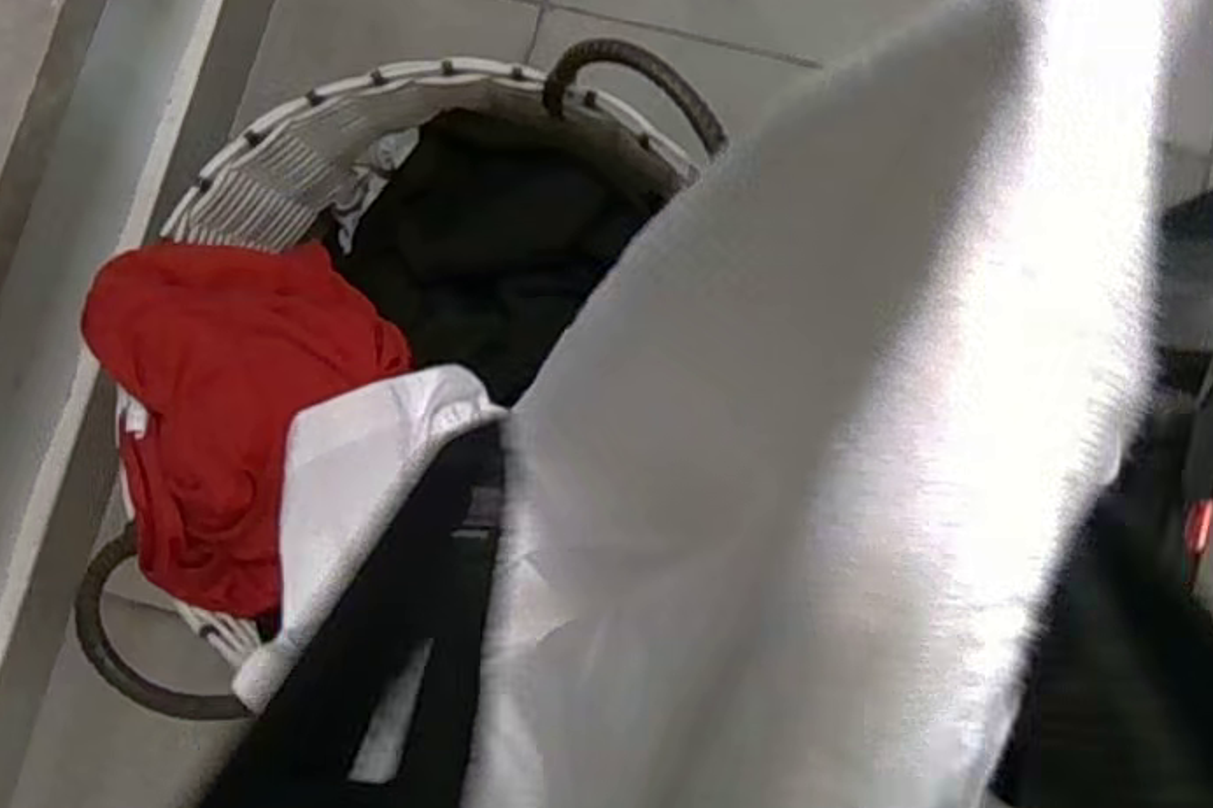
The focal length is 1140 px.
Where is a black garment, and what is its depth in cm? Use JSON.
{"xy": [496, 226], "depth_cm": 64.0}
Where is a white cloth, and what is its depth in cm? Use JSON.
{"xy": [372, 433], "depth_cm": 59.7}
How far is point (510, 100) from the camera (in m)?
0.635
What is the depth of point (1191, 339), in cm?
72.3
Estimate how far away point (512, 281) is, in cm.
64.8
